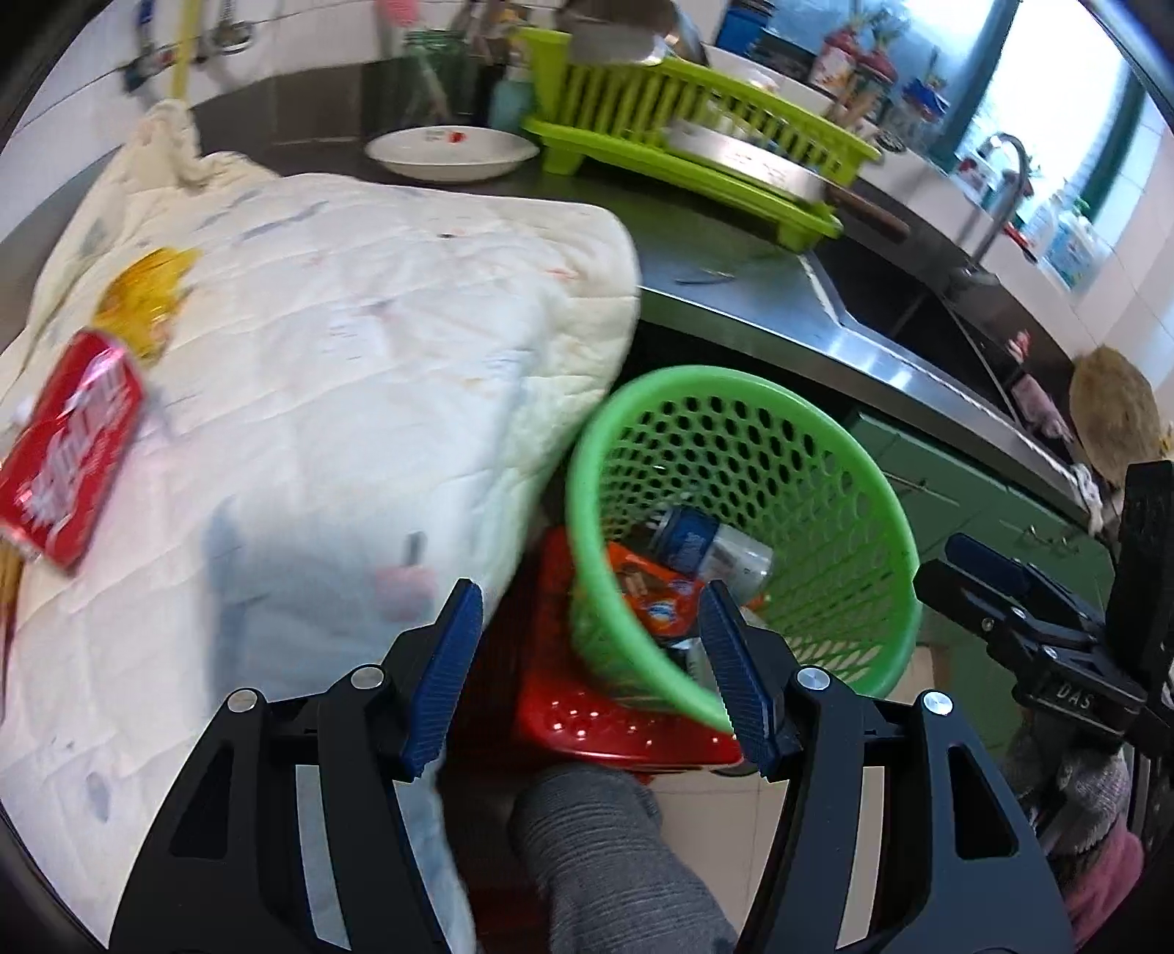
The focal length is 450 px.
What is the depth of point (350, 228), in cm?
27.8
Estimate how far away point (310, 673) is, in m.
0.127
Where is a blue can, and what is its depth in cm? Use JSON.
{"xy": [687, 539], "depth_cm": 40.4}
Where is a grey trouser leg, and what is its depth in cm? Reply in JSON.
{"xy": [602, 859], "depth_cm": 22.2}
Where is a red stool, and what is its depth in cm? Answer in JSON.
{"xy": [624, 726], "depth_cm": 40.7}
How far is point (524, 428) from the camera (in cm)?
28.7
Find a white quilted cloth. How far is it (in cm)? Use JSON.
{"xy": [353, 352], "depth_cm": 21.0}
